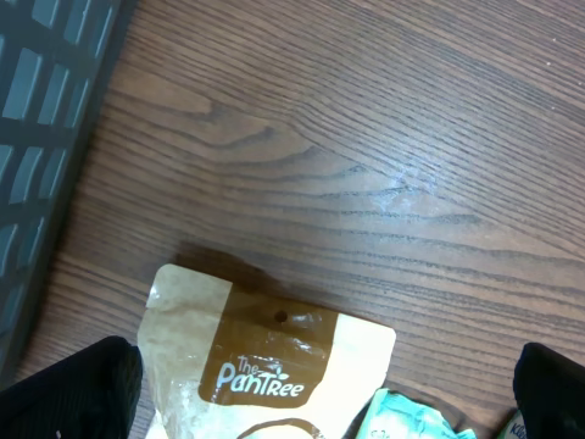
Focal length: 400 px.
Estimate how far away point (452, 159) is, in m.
0.255
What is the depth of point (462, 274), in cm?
26.4
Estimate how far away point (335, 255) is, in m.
0.257
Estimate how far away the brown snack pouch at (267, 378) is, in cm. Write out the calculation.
Actual size ≈ 14.3 cm
Endpoints: (138, 342), (363, 406)
Apparent size = √((363 − 138)² + (406 − 342)²) = 234 px
Distance from the camera = focal length × actual size / apparent size = 400 × 14.3 / 234 = 24.4 cm
